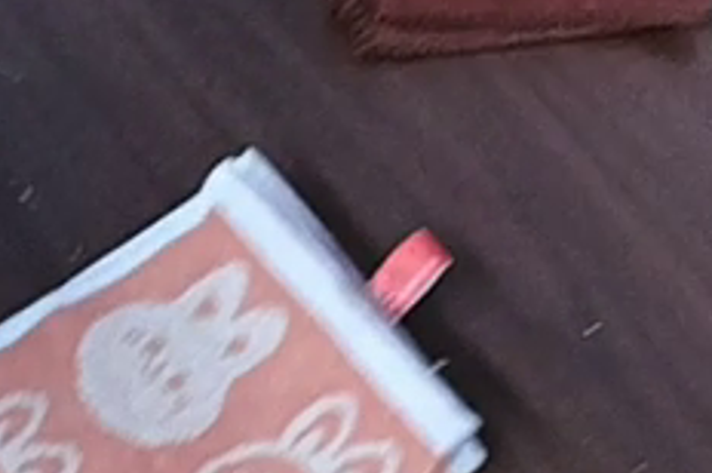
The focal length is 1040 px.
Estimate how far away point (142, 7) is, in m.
0.41
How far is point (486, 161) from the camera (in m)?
0.37
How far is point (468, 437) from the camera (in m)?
0.30
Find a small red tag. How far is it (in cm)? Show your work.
Pixel: (415, 265)
Edges: (379, 301), (438, 243)
Size in pixels = √((438 − 379)² + (301 − 243)²) = 83 px
Real size ≈ 2.6 cm
Distance = focal length × real size / size in pixels = 1040 × 2.6 / 83 = 32.6 cm
